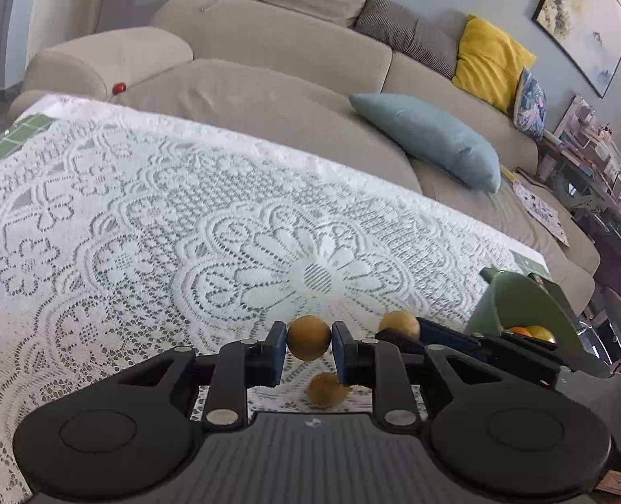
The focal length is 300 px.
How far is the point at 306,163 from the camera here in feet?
1.528

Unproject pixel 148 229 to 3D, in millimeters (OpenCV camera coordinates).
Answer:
(-153, -22, 257)

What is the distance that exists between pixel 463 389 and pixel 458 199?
69.1 cm

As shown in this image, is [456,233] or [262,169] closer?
[262,169]

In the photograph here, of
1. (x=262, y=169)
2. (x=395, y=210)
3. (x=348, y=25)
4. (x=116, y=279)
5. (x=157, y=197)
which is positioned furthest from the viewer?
(x=348, y=25)

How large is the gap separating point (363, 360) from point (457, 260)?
0.382 metres

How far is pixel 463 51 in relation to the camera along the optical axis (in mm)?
1030

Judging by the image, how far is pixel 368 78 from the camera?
104.5 cm

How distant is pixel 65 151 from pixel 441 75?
1345 mm

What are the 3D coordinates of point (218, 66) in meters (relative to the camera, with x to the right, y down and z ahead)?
(-0.277, -0.559, 0.759)

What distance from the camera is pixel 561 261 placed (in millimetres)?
774

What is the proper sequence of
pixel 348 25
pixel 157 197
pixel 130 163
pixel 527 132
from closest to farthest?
1. pixel 157 197
2. pixel 130 163
3. pixel 348 25
4. pixel 527 132

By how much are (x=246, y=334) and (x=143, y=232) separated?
13.7 cm

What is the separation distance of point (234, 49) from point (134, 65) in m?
0.489

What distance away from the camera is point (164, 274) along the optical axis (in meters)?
0.232

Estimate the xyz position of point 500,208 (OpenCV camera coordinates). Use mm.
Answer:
(534, -126, 729)

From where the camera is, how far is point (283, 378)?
0.205 meters

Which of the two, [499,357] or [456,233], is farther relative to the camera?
[456,233]

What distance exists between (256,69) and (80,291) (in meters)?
0.932

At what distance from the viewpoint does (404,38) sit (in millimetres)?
988

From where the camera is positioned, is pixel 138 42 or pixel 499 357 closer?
pixel 499 357

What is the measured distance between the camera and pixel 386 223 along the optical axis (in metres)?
0.419

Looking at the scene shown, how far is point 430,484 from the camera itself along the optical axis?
1.51 inches
